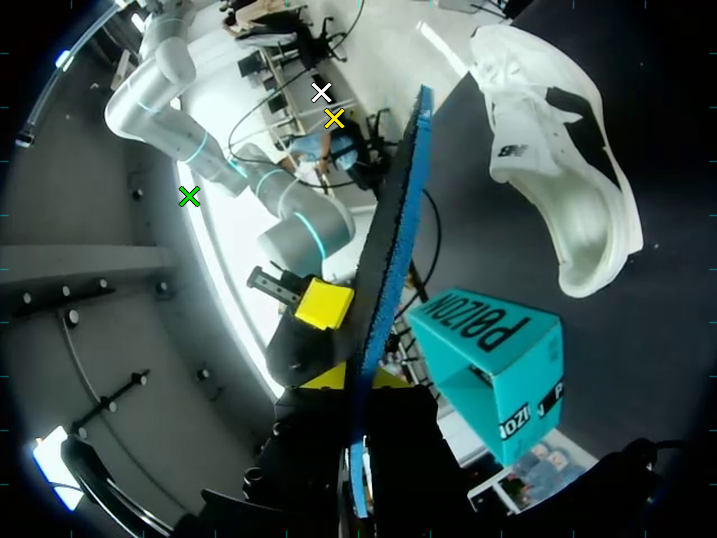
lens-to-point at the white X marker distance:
298 centimetres
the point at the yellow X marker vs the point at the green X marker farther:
The point at the yellow X marker
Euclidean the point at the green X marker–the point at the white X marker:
259 centimetres
